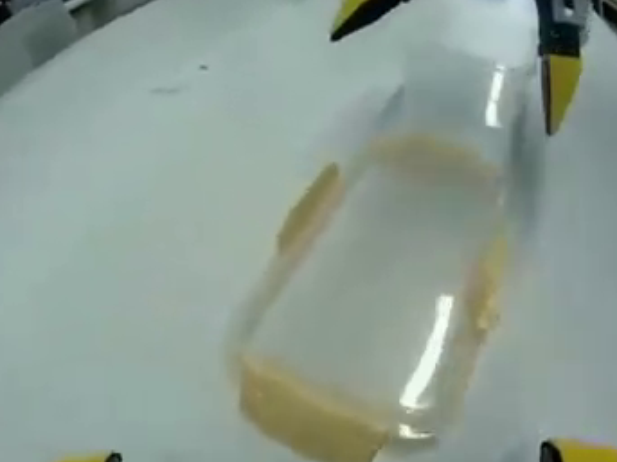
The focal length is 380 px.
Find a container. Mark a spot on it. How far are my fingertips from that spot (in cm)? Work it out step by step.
Where the fingertips would meet: pixel (324, 423), depth ≈ 12.4 cm
Container: pixel (362, 329), depth ≈ 17.9 cm
Forward = object depth - fingertip depth = 17.9 - 12.4 = 5.5 cm
Right of the fingertips ≈ 1.7 cm
Down from the fingertips ≈ -2.5 cm
Straight-line distance = √(forward² + right² + down²) = √(5.5² + 1.7² + (-2.5)²) = 6.3 cm
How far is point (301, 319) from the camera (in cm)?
18.4
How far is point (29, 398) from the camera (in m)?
0.159
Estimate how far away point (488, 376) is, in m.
0.162
